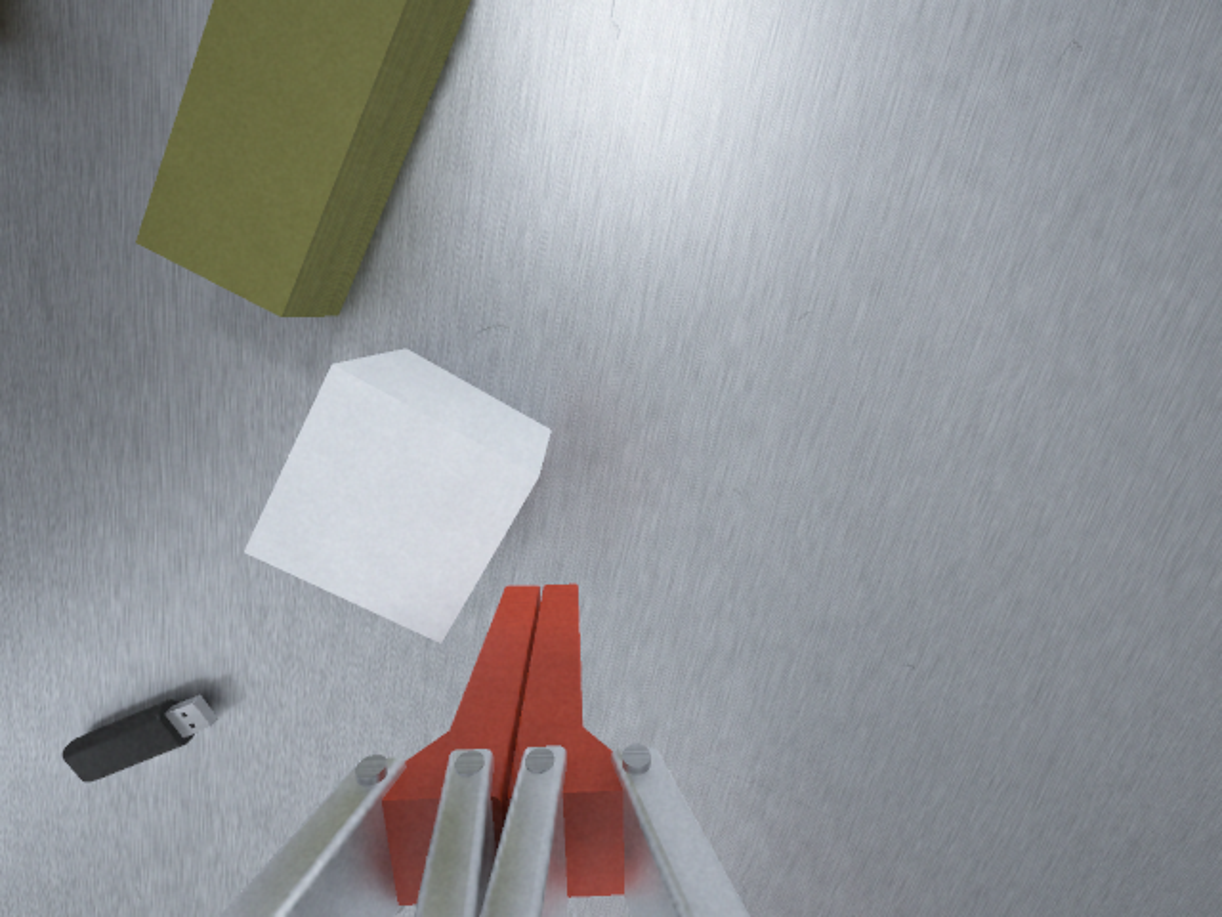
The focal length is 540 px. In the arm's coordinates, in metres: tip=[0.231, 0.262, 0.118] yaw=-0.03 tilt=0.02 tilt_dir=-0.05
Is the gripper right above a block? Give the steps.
Block: pixel (294, 142)
Going straight down, the gripper lands at: (553, 541)
Error right in the image ≈ -0.056 m
Error up in the image ≈ 0.120 m
Image right, in the arm's axes = (cos(yaw), sin(yaw)) = (cos(-0.03), sin(-0.03)) = (1.000, -0.030)
Image up, in the arm's axes = (-sin(yaw), cos(yaw)) = (0.030, 1.000)
Move = error right × image right + error up × image up = -0.056 × (1.000, -0.030) + 0.120 × (0.030, 1.000) = (-0.052, 0.122) m
Target = tip + move = (0.231, 0.262) + (-0.052, 0.122) = (0.179, 0.384) m
Distance to move = √((-0.052)² + 0.122²) = 0.133 m
Lined up (within 0.02 m)? 0.133 ≥ 0.02, so no
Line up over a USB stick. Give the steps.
USB stick: pixel (138, 738)
Going straight down, the gripper lands at: (553, 541)
Error right in the image ≈ -0.155 m
Error up in the image ≈ -0.068 m
Image right, in the arm's axes = (cos(yaw), sin(yaw)) = (cos(-0.03), sin(-0.03)) = (1.000, -0.030)
Image up, in the arm's axes = (-sin(yaw), cos(yaw)) = (0.030, 1.000)
Move = error right × image right + error up × image up = -0.155 × (1.000, -0.030) + (-0.068) × (0.030, 1.000) = (-0.157, -0.063) m
Target = tip + move = (0.231, 0.262) + (-0.157, -0.063) = (0.074, 0.199) m
Distance to move = √((-0.157)² + (-0.063)²) = 0.169 m
Lined up to begin with (within 0.02 m)? 0.169 ≥ 0.02, so no
